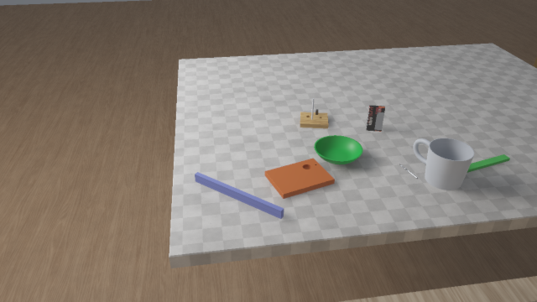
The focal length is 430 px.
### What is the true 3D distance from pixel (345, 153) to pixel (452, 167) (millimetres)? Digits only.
229

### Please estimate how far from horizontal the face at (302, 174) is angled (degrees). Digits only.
0

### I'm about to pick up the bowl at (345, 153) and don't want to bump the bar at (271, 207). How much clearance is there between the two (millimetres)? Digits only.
177

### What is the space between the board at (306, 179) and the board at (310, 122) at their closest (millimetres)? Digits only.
149

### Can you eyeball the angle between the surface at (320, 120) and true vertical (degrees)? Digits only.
88

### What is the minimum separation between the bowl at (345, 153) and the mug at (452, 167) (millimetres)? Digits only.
106

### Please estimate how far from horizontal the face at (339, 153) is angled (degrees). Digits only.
1

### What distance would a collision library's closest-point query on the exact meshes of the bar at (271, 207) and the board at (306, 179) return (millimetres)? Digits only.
42

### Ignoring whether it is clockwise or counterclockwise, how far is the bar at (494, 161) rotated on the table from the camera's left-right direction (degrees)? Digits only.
22

